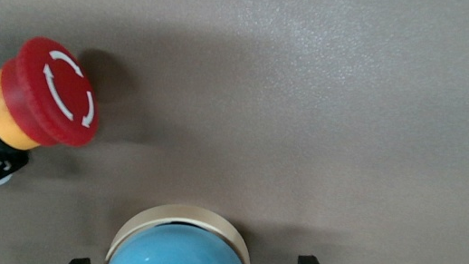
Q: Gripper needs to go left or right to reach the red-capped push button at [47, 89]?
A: left
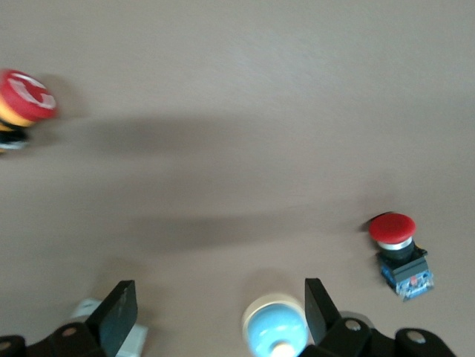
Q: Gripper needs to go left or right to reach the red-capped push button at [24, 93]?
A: left
